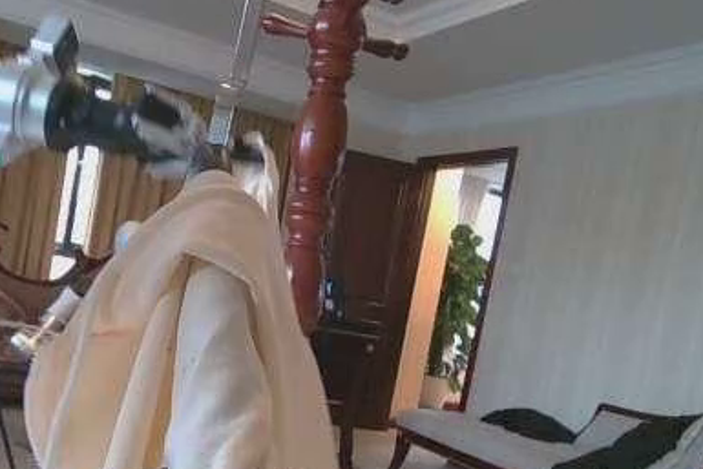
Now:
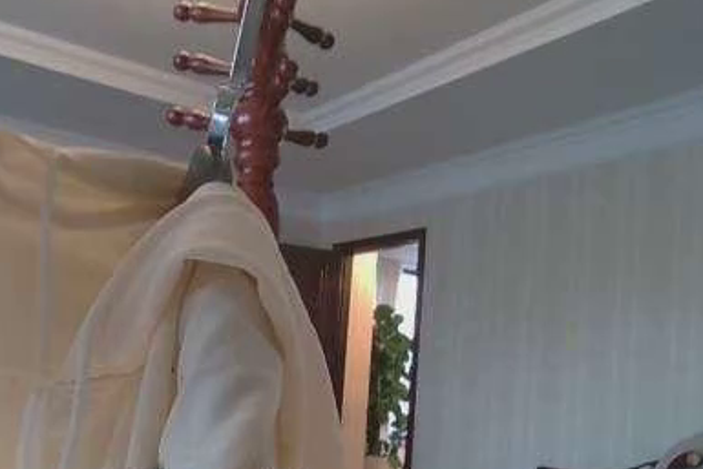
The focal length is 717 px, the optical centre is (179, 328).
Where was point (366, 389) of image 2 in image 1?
[433, 310]
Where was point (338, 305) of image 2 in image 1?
[416, 221]
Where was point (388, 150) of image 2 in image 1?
[487, 60]
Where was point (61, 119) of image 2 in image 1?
[146, 8]
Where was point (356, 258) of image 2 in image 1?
[440, 173]
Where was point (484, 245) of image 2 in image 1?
[578, 170]
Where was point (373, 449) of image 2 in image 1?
[434, 370]
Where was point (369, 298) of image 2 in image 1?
[449, 217]
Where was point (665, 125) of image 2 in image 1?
out of view
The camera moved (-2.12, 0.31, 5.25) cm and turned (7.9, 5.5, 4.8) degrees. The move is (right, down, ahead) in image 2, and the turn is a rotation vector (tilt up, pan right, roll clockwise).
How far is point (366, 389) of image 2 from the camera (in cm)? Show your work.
Same point in image 1: (433, 310)
Lens distortion: small
Without the rotation = (433, 310) rotated by (-7.9, -5.5, -4.8) degrees = (360, 390)
Parallax in x = 360 - 366 = -6 px, too small to triangulate
Depth ~ 576.4 cm
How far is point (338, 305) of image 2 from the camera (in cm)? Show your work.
Same point in image 1: (416, 221)
Lens distortion: small
Without the rotation = (416, 221) rotated by (-7.9, -5.5, -4.8) degrees = (334, 306)
Parallax in x = 334 - 338 = -4 px, too small to triangulate
Depth ~ 557.8 cm
